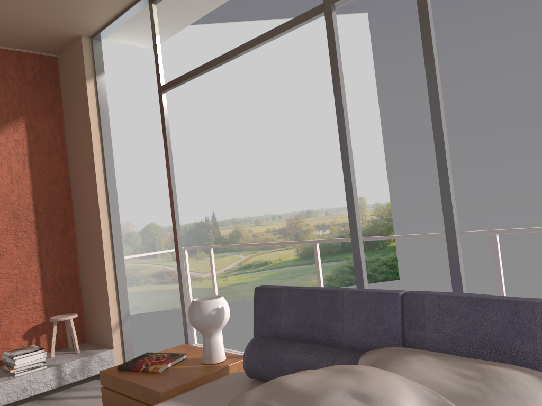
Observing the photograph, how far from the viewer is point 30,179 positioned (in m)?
4.44

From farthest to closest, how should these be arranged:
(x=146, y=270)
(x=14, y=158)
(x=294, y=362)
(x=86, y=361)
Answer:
(x=146, y=270) → (x=14, y=158) → (x=86, y=361) → (x=294, y=362)

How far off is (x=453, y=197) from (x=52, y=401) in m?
3.53

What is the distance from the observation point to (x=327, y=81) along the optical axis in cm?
2190

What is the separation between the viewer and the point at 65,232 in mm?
4611

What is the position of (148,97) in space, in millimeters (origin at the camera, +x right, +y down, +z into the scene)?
(-5513, -4775, 21120)

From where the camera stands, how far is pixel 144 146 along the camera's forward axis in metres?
21.0

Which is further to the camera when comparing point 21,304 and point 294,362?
point 21,304

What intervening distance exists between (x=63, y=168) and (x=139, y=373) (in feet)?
9.42

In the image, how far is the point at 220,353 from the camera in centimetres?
249

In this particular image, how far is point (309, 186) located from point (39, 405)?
18.4 metres

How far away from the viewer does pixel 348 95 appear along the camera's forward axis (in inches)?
865

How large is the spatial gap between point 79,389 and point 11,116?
2557 millimetres

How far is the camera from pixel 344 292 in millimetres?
1997

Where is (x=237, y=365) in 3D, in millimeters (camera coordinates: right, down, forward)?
(-177, 856, 2469)

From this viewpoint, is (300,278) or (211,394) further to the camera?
(300,278)

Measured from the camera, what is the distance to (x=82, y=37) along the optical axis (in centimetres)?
433

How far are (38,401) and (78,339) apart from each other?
0.79m

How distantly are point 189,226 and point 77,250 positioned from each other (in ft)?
54.1

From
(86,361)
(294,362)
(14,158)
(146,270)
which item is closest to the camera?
(294,362)

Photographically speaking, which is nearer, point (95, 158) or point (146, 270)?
point (95, 158)

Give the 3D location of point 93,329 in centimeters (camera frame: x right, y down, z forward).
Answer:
(-170, 121, 452)

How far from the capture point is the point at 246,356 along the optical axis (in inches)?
83.9
